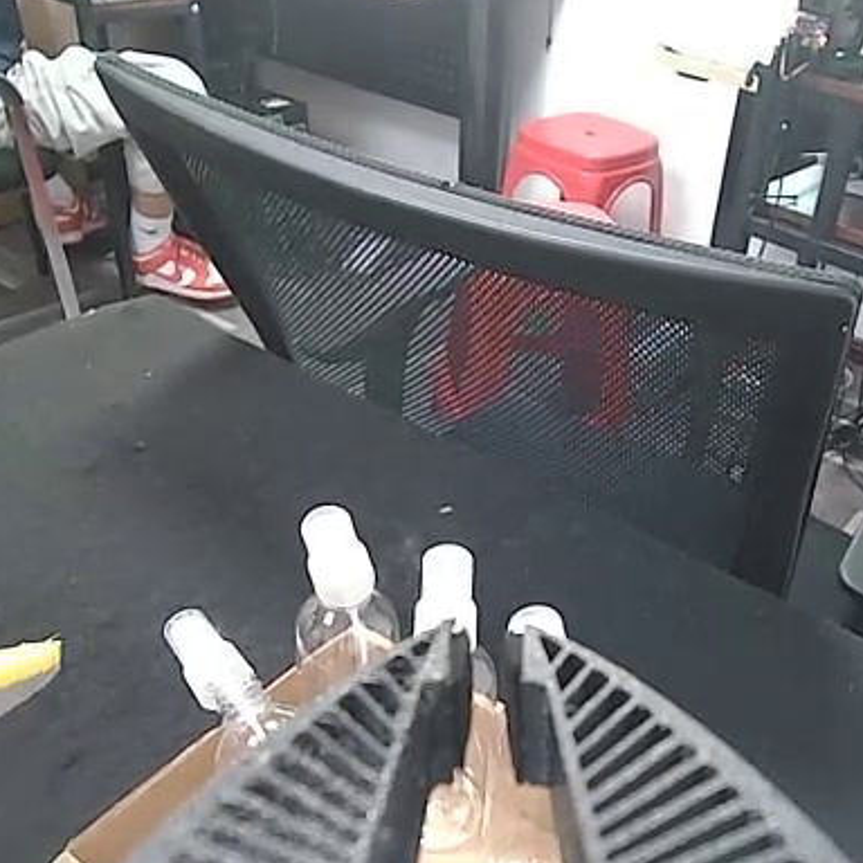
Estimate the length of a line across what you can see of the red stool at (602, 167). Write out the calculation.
Real size ≈ 28.4 cm
Endpoints: (516, 146), (662, 183)
Size in the image = √((662 - 516)² + (183 - 146)²) = 151 px
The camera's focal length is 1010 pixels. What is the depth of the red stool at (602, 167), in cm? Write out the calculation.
Distance from the camera = focal length · real size / size in the image = 1010 · 28.4 / 151 = 190.0 cm
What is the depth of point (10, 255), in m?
2.06
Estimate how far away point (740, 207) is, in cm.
122.3
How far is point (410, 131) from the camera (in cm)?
221.3
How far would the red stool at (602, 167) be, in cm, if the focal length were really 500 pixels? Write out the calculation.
Distance from the camera = focal length · real size / size in the image = 500 · 28.4 / 151 = 94.0 cm
